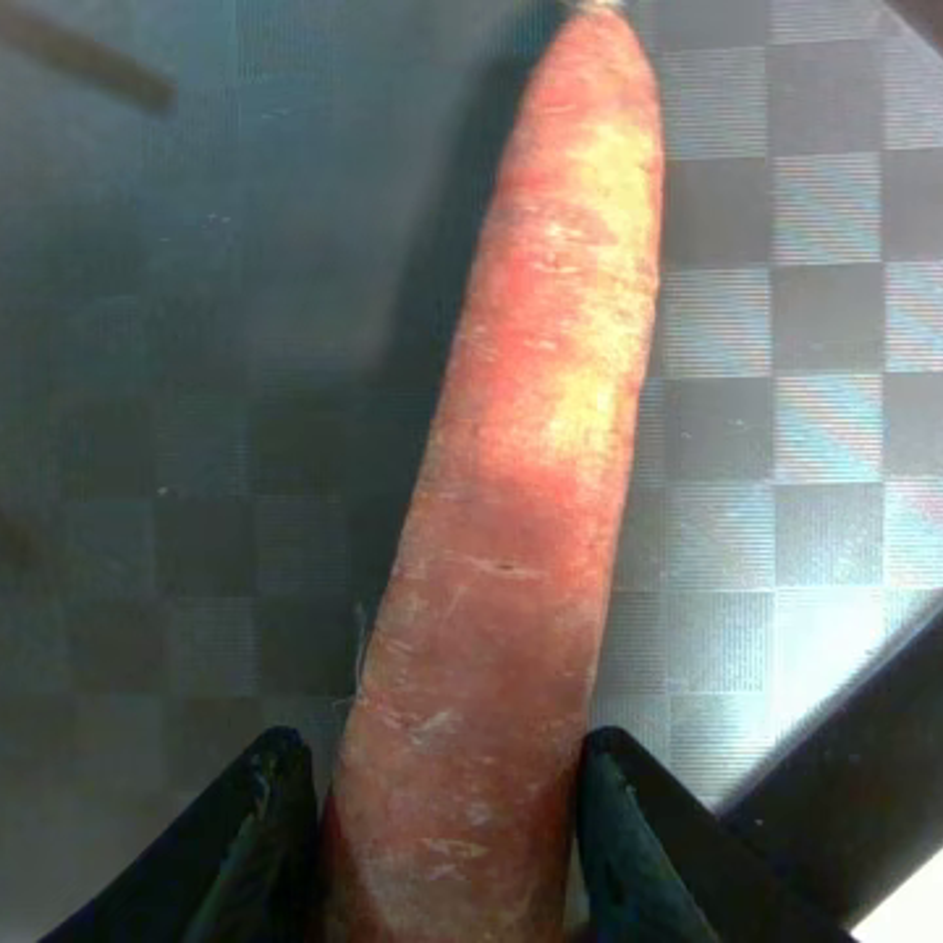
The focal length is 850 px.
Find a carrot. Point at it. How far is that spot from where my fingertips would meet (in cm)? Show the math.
Where the fingertips would meet: at (427, 774), depth ≈ 9.5 cm
Carrot: at (467, 721), depth ≈ 7.9 cm
Forward = object depth - fingertip depth = 7.9 - 9.5 = -1.6 cm
Right of the fingertips ≈ 0.4 cm
Down from the fingertips ≈ -1.1 cm
Distance = √(forward² + right² + down²) = √((-1.6)² + 0.4² + (-1.1)²) = 2.0 cm
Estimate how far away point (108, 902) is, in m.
0.060
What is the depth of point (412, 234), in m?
0.100
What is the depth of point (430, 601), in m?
0.082
